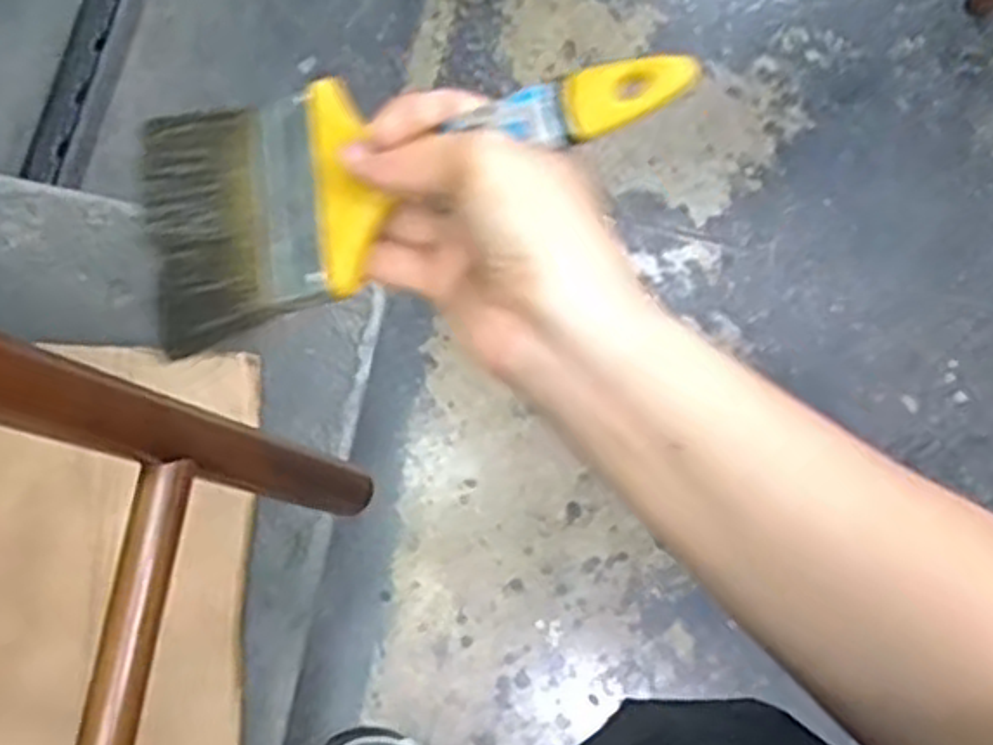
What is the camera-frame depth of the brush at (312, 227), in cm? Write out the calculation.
Edge pixels: (154, 259), (693, 56)
Physical size across the view ≈ 22.8 cm
Apparent size = √((693 − 154)² + (259 − 56)²) = 576 px
Focal length ≈ 1050 px
Distance from the camera = focal length × physical size / apparent size = 1050 × 22.8 / 576 = 41.6 cm
